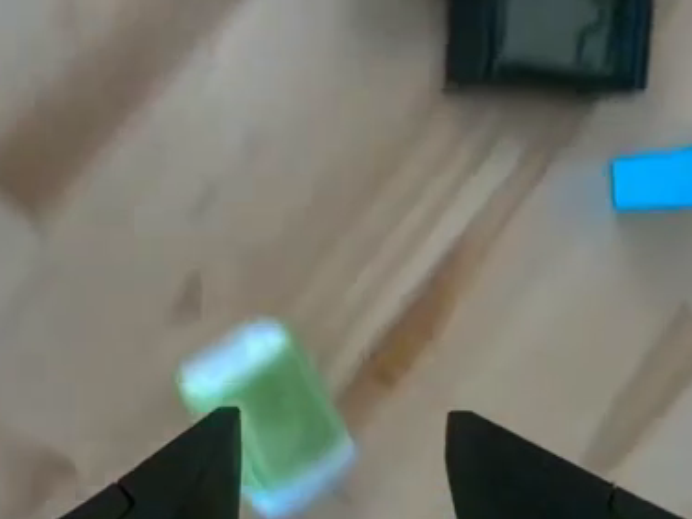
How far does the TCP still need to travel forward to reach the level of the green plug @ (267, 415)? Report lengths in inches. 1.0 in
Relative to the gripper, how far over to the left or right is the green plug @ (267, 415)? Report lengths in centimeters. 1.4 cm left
